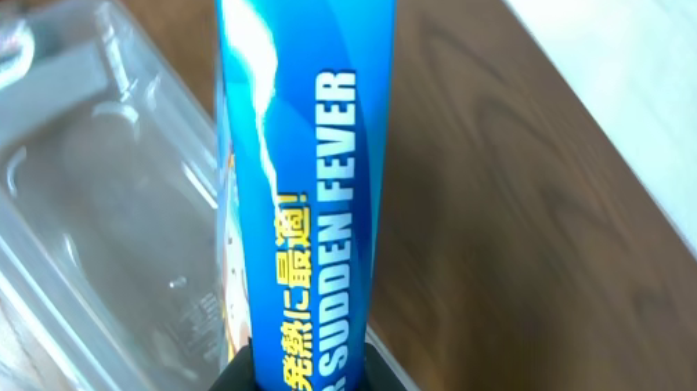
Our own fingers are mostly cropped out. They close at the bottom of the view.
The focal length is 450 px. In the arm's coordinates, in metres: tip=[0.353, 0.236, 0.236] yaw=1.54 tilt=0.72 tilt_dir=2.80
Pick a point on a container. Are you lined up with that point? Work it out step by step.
Container: pixel (60, 162)
Where the gripper would land if lowered vertically: (306, 379)
Offset right in the picture ≈ -0.120 m
Offset up in the picture ≈ 0.123 m
Picture right, in the arm's axes = (cos(yaw), sin(yaw)) = (cos(1.54), sin(1.54)) = (0.031, 1.000)
Picture up, in the arm's axes = (-sin(yaw), cos(yaw)) = (-1.000, 0.031)
Move = offset right × picture right + offset up × picture up = -0.120 × (0.031, 1.000) + 0.123 × (-1.000, 0.031) = (-0.127, -0.116) m
New position = tip + move = (0.353, 0.236) + (-0.127, -0.116) = (0.226, 0.120) m
Distance to move = √((-0.127)² + (-0.116)²) = 0.172 m
Lined up (within 0.02 m)? 0.172 ≥ 0.02, so no
